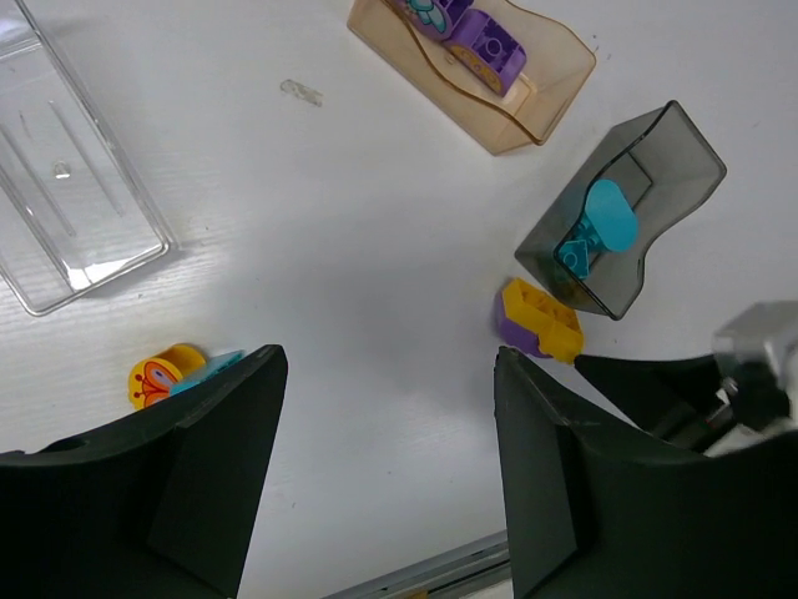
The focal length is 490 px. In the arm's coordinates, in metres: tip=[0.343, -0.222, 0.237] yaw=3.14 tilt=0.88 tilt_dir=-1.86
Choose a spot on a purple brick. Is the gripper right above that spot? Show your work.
Purple brick: at (480, 43)
Spot straight below the gripper: (294, 312)
Gap right in the picture ≈ 0.133 m
Gap up in the picture ≈ 0.201 m
Picture right, in the arm's axes = (cos(yaw), sin(yaw)) = (cos(3.14), sin(3.14)) = (-1.000, 0.002)
Picture up, in the arm's axes = (-sin(yaw), cos(yaw)) = (-0.002, -1.000)
Move = gap right * picture right + gap up * picture up = 0.133 * (-1.000, 0.002) + 0.201 * (-0.002, -1.000) = (-0.133, -0.201) m
Goal = tip + move = (0.343, -0.222) + (-0.133, -0.201) = (0.210, -0.423) m
Distance to move = sqrt((-0.133)^2 + (-0.201)^2) = 0.241 m
Lined up (within 0.02 m)? 0.241 >= 0.02, so no
